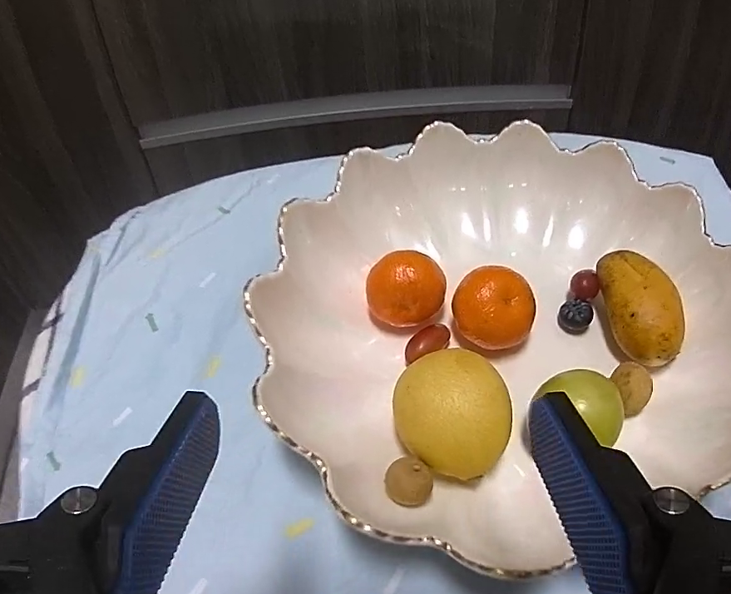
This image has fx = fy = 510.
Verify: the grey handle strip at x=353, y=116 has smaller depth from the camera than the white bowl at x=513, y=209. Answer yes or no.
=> no
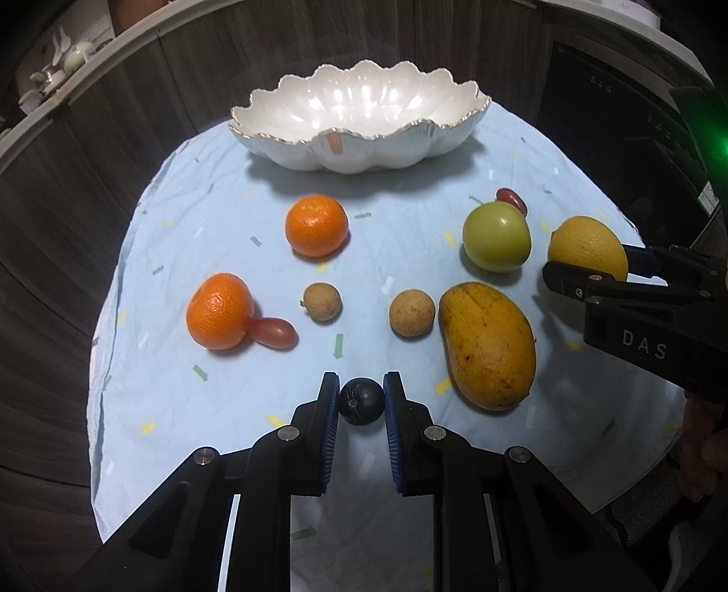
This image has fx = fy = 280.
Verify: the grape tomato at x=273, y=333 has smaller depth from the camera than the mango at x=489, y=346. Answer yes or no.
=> no
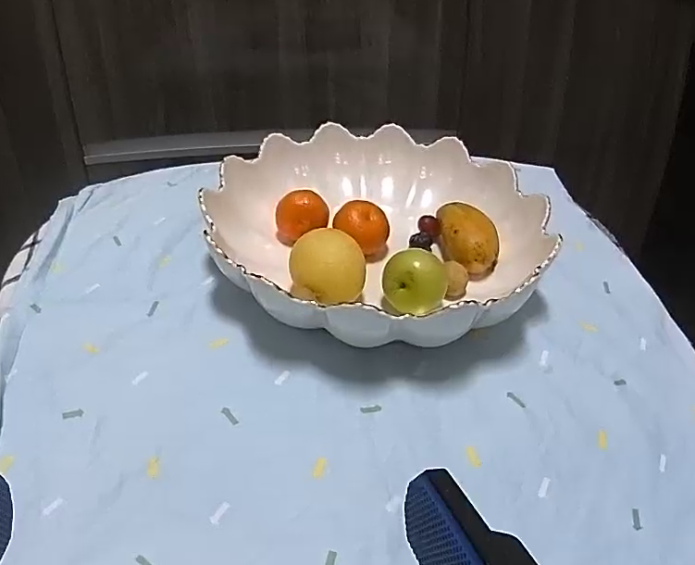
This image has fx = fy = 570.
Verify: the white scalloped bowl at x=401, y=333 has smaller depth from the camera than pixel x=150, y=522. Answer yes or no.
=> no
